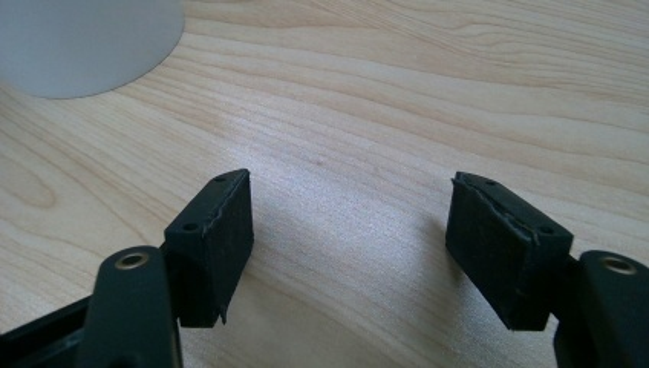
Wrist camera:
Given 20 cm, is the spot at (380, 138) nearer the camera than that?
yes
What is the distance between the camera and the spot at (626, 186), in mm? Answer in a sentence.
Seen from the camera, the spot at (626, 186) lies at a depth of 115 mm.
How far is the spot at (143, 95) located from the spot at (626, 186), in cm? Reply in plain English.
Straight-line distance, the spot at (143, 95) to the spot at (626, 186): 18.4 cm.
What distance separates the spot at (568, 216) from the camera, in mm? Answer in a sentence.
The estimated depth of the spot at (568, 216) from the camera is 110 mm.
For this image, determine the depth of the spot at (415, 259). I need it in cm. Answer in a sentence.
The spot at (415, 259) is at a depth of 10.3 cm.
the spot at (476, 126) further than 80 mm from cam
yes
